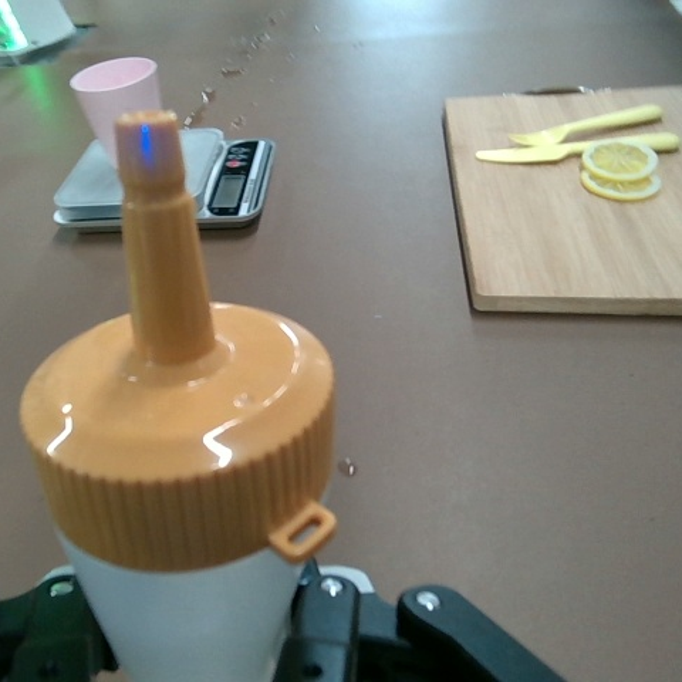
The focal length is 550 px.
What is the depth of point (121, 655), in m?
0.103
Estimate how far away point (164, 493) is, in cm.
7.3
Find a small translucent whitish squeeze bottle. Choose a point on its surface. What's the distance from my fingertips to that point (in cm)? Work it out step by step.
Where the fingertips would meet: at (225, 543), depth ~ 16.4 cm
Small translucent whitish squeeze bottle: at (178, 422), depth ~ 7.8 cm
Forward = object depth - fingertip depth = 7.8 - 16.4 = -8.6 cm
Right of the fingertips ~ -0.1 cm
Down from the fingertips ~ -4.8 cm
Straight-line distance = sqrt(forward**2 + right**2 + down**2) = sqrt((-8.6)**2 + (-0.1)**2 + (-4.8)**2) = 9.8 cm
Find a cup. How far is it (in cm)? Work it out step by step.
Position in the image: (111, 88)
Edges: (90, 122), (158, 88)
Size in pixels = sqrt((158 - 90)**2 + (122 - 88)**2) = 76 px
Real size ~ 6.9 cm
Depth = focal length * real size / size in pixels = 550 * 6.9 / 76 = 49.9 cm
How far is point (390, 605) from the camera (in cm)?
11.6
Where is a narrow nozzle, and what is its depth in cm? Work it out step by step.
Position in the image: (168, 284)
Edges: (143, 111), (178, 363)
Size in pixels = sqrt((178 - 143)**2 + (363 - 111)**2) = 254 px
Real size ~ 3.7 cm
Depth = focal length * real size / size in pixels = 550 * 3.7 / 254 = 8.0 cm
